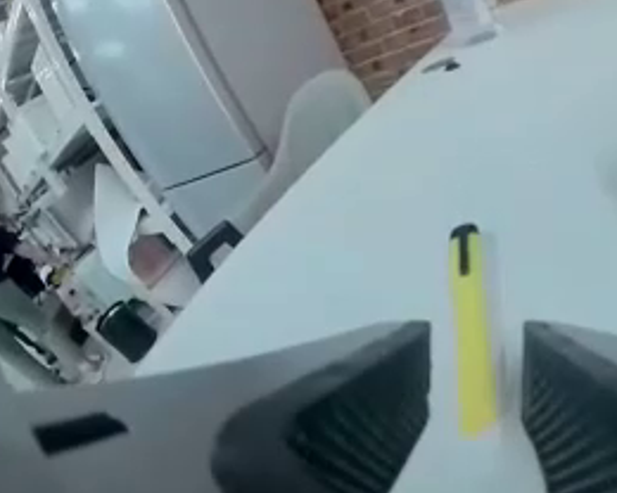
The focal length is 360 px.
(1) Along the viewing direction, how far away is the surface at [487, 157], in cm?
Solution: I'd say 22 cm.
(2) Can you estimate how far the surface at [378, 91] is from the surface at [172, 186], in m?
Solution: roughly 0.75 m
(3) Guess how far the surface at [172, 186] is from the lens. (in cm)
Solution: That's 116 cm.
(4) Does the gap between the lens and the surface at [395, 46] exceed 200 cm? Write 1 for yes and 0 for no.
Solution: 0
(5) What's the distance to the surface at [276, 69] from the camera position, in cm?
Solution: 91 cm, roughly.
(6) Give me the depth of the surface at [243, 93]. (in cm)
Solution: It's roughly 84 cm from the lens.
